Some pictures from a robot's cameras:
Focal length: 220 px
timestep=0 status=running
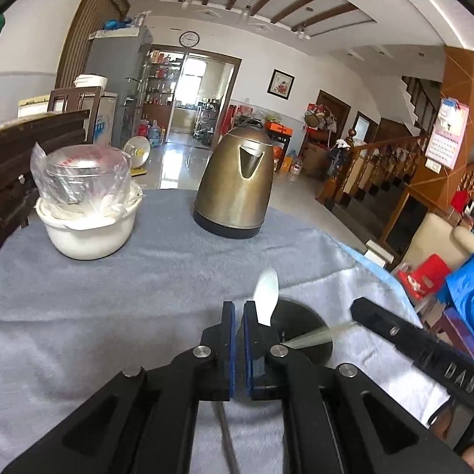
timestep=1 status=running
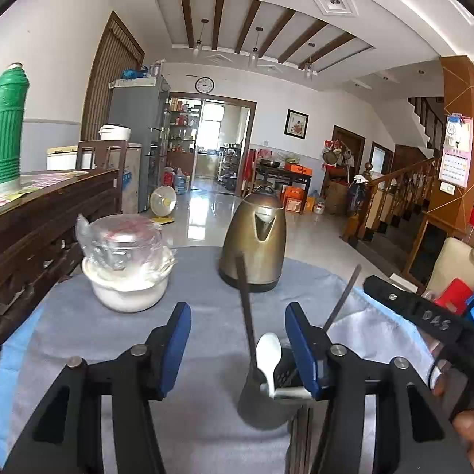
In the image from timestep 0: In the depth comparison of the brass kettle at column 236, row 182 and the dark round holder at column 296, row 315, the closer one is the dark round holder.
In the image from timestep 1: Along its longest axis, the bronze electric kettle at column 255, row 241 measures 0.204 m.
